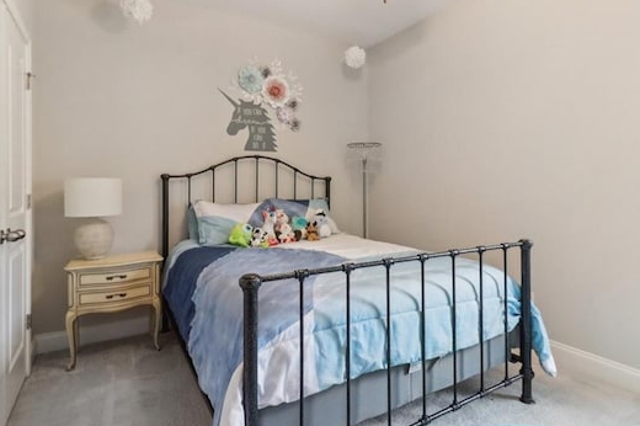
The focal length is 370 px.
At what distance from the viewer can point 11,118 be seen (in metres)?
1.91

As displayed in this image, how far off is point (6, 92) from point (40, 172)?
0.97m

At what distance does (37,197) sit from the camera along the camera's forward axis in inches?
103

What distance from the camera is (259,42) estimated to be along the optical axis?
132 inches

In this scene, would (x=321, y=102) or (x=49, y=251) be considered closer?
(x=49, y=251)

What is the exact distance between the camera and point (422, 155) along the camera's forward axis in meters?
3.35

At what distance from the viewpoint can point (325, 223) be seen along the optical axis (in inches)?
125

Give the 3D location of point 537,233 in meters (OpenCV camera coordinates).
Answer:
(1.49, 0.14, 2.49)

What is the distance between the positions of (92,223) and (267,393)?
1.99m

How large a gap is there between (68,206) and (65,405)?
1144mm

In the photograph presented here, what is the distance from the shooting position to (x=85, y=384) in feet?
7.20

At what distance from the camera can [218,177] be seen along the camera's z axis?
3.23 metres

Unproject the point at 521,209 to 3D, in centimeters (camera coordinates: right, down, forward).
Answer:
(143, -2, 257)

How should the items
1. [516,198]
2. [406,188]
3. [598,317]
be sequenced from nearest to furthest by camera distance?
1. [598,317]
2. [516,198]
3. [406,188]

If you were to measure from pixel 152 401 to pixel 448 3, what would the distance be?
3.52m

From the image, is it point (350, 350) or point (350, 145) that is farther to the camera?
point (350, 145)

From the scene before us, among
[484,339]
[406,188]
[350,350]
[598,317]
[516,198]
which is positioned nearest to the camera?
[350,350]

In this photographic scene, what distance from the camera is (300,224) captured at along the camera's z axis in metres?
3.05

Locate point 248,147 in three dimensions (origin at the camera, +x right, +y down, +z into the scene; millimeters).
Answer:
(-655, -607, 3353)

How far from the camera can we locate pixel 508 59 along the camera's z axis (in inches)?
103

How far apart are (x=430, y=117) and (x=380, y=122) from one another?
69cm

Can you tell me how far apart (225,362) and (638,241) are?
2.24 metres

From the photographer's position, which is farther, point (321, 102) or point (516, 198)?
point (321, 102)
